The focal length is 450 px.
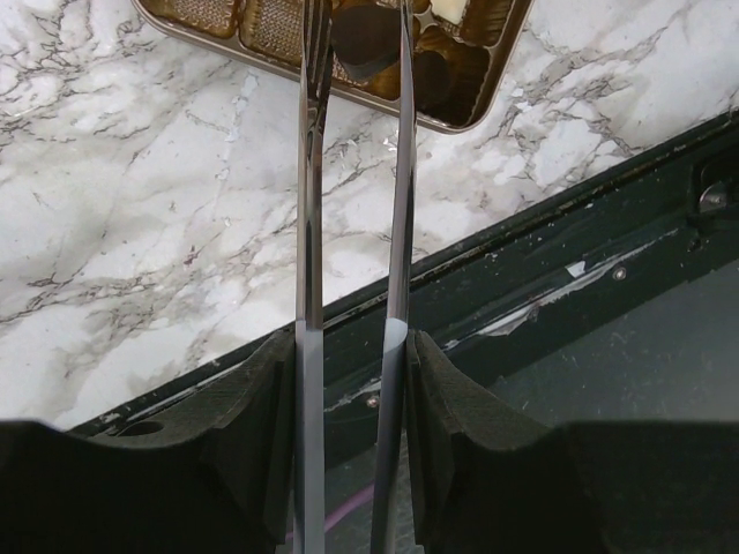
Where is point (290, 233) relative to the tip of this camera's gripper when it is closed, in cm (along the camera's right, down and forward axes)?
(-4.9, -5.2, 15.8)

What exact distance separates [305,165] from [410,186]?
0.035 metres

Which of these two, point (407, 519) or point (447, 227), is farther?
point (407, 519)

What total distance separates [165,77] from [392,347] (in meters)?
0.219

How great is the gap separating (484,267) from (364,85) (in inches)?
7.11

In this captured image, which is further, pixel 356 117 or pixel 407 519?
pixel 407 519

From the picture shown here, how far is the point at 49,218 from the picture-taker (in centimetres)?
26.4

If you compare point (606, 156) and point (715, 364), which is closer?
point (606, 156)

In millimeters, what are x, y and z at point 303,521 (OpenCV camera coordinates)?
(-18, 62, 117)

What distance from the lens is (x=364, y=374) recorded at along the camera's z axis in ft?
1.217

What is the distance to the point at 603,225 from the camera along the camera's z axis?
0.374 m

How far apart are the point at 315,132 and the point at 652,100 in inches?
12.21

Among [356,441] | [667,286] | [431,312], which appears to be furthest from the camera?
[667,286]

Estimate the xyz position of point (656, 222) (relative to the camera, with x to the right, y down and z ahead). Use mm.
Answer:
(243, -52, 385)

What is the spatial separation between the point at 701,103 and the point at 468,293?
23.4cm

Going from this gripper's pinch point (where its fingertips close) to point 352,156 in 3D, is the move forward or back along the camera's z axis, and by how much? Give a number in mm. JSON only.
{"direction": "forward", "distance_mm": 147}

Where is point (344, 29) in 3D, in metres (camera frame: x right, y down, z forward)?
(-0.011, -0.100, 0.177)

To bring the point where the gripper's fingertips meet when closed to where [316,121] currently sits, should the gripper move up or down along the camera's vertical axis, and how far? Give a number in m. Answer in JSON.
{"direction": "up", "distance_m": 0.072}

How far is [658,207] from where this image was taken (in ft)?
1.247

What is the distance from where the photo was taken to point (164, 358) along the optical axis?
32.0 centimetres

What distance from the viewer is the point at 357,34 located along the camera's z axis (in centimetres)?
17.7

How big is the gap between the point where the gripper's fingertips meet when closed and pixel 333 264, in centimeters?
18.0

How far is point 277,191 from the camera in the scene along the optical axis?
0.961 feet

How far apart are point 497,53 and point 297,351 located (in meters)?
0.201

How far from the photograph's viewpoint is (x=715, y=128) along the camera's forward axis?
1.193 feet

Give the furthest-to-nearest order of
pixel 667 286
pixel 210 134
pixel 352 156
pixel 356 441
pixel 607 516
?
1. pixel 667 286
2. pixel 356 441
3. pixel 352 156
4. pixel 210 134
5. pixel 607 516

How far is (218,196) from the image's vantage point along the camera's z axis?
0.285m
